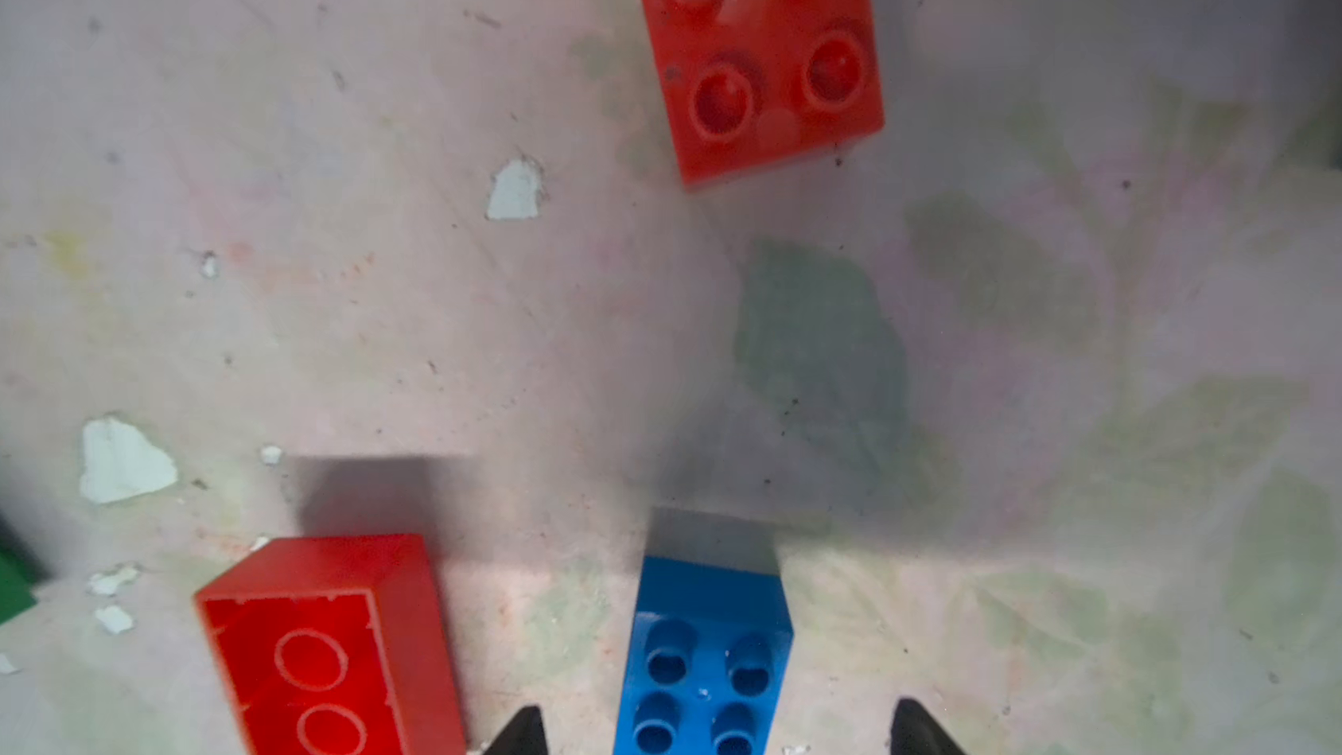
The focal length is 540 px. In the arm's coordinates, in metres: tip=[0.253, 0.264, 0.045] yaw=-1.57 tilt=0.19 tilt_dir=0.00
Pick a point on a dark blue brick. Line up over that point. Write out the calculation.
Dark blue brick: at (699, 692)
Spot straight below the gripper: (709, 670)
Gap right in the picture ~ -0.002 m
Gap up in the picture ~ -0.005 m
Picture right, in the arm's axes = (cos(yaw), sin(yaw)) = (cos(-1.57), sin(-1.57)) = (0.001, -1.000)
Picture up, in the arm's axes = (-sin(yaw), cos(yaw)) = (1.000, 0.001)
Move = gap right * picture right + gap up * picture up = -0.002 * (0.001, -1.000) + (-0.005) * (1.000, 0.001) = (-0.005, 0.002) m
Target = tip + move = (0.253, 0.264) + (-0.005, 0.002) = (0.248, 0.266) m
Distance to move = sqrt((-0.005)**2 + 0.002**2) = 0.005 m
Lined up before the move (within 0.02 m)? 0.005 < 0.02, so yes
